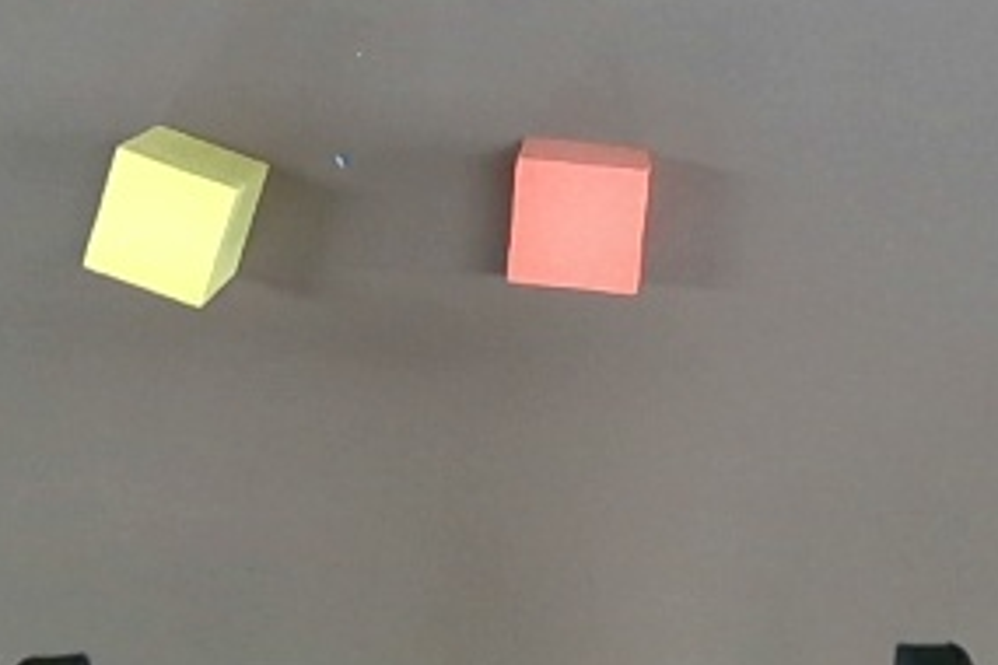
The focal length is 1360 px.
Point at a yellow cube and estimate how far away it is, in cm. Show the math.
Pixel: (176, 208)
Endpoints: (150, 289), (199, 143)
Size in the image = √((199 − 150)² + (289 − 143)²) = 154 px
Physical size ≈ 7.3 cm
Distance from the camera = focal length × physical size / size in the image = 1360 × 7.3 / 154 = 64.5 cm
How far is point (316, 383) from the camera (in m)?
0.71
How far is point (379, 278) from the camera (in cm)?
69.8
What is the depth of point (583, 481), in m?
0.72
